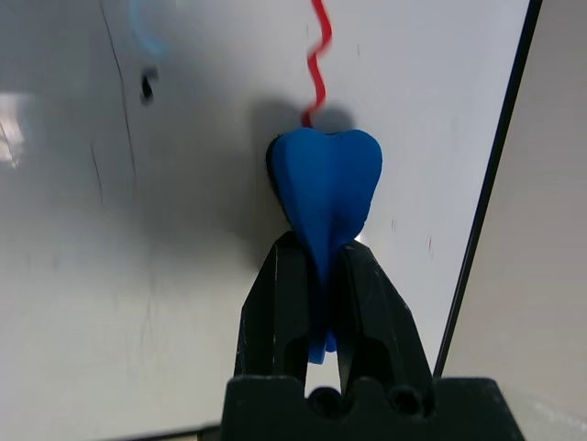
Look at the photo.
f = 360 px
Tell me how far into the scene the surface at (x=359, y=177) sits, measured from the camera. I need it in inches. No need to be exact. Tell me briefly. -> Roughly 5 inches from the viewpoint.
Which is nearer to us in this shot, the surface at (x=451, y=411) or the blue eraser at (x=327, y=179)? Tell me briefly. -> It's the surface at (x=451, y=411).
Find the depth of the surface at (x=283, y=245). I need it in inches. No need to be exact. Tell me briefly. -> Close to 4 inches.
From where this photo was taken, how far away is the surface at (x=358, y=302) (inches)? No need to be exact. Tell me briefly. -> Its depth is about 3 inches.
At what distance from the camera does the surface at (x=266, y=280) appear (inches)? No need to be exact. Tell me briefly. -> Roughly 4 inches.
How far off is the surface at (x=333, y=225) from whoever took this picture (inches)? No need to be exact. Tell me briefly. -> Approximately 4 inches.
